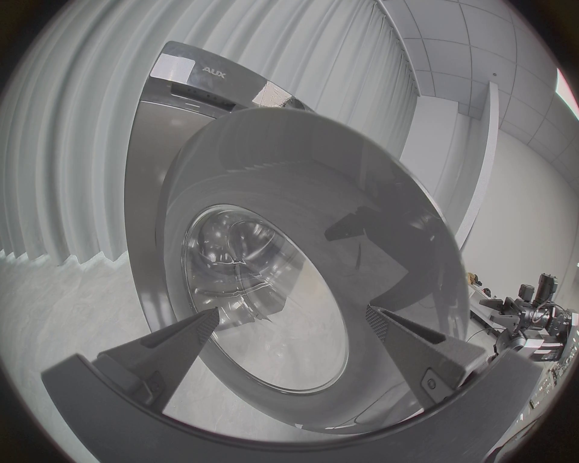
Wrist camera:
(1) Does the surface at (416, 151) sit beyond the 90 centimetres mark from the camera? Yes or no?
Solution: Yes
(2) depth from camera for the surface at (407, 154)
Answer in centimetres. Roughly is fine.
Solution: Approximately 195 centimetres
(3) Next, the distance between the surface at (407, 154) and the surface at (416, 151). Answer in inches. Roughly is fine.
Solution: Approximately 6 inches
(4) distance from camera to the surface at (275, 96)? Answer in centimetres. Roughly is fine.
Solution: Approximately 27 centimetres
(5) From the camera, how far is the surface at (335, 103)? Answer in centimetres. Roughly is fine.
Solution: Approximately 93 centimetres
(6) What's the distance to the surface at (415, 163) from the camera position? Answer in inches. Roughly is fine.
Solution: Approximately 74 inches
